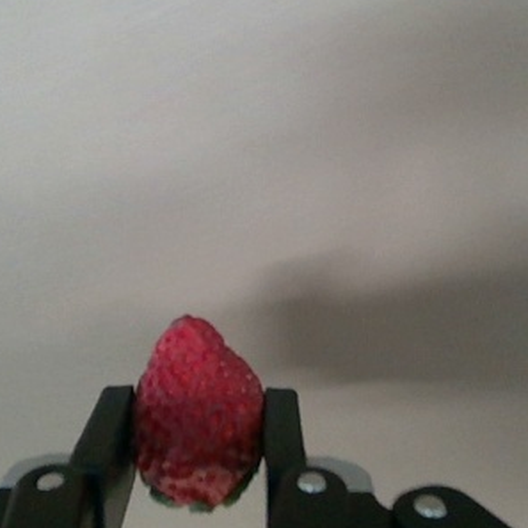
What's the actual width across the red strawberry at x=198, y=415? Roughly is fine.

3 cm

Looking at this picture, how long is the red strawberry at x=198, y=415? Roughly is fine.

4 cm

